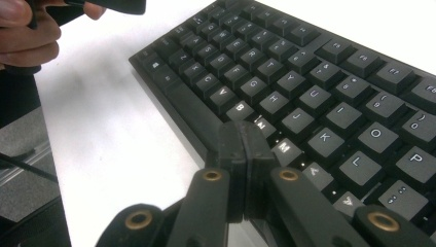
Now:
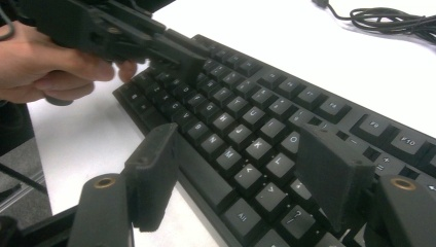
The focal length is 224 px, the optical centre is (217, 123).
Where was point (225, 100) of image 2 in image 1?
[274, 75]
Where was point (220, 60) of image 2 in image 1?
[263, 23]
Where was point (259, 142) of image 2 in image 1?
[326, 134]
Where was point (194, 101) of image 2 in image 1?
[233, 74]
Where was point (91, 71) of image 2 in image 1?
moved
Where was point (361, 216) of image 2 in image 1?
on the gripper
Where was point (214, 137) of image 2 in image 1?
[262, 122]
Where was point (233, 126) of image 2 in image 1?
[288, 109]
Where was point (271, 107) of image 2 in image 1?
[340, 87]
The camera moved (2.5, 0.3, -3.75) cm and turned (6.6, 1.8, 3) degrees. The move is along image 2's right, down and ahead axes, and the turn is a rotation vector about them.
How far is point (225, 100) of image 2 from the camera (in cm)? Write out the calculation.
Same point in image 1: (274, 75)
Lens distortion: small
Without the rotation = (274, 75) rotated by (-6.6, -1.8, -3) degrees = (264, 99)
Parallax in x = 264 - 225 = 39 px
Pixels from centre = 264 - 217 = 47 px
Depth = (focal length * move right - pixels from centre * move ahead) / parallax = (224 * 2.5 - 47 * (-3.75)) / 39 = (560 - (-176.25)) / 39 = 736.25 / 39 = 18.9 cm
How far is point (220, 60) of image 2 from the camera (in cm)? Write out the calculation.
Same point in image 1: (263, 23)
Lens distortion: small
Without the rotation = (263, 23) rotated by (-6.6, -1.8, -3) degrees = (250, 51)
Parallax in x = 250 - 220 = 30 px
Pixels from centre = 250 - 217 = 33 px
Depth = (focal length * move right - pixels from centre * move ahead) / parallax = (224 * 2.5 - 33 * (-3.75)) / 30 = (560 - (-123.75)) / 30 = 683.75 / 30 = 22.8 cm
